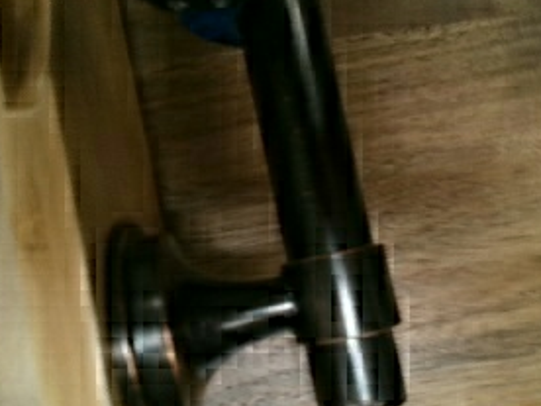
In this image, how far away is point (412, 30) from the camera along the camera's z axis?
217 mm

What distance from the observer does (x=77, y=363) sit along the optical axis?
0.415ft

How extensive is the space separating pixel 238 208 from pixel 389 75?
0.236 ft

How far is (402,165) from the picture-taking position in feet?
0.695

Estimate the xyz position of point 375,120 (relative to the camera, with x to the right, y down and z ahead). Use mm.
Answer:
(37, -29, 214)

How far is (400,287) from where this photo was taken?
207 millimetres

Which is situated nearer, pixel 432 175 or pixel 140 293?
pixel 140 293

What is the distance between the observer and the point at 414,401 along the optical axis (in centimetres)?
20.3

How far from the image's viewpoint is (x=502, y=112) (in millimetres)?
212

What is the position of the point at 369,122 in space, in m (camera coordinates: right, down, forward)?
(0.035, -0.029, 0.214)

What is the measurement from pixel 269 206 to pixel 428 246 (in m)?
0.057

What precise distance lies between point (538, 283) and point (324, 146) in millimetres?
108

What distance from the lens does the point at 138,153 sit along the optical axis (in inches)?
7.66

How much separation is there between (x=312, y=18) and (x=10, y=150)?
0.074 meters

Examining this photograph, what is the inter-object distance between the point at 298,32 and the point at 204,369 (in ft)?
0.276

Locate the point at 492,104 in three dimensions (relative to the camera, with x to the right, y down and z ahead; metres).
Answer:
(0.079, -0.035, 0.213)

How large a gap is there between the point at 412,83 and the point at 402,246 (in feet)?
0.192

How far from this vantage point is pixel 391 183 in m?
0.211

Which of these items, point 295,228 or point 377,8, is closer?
point 295,228

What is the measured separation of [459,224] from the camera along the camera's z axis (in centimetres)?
20.9

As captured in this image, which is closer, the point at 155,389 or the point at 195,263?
the point at 155,389
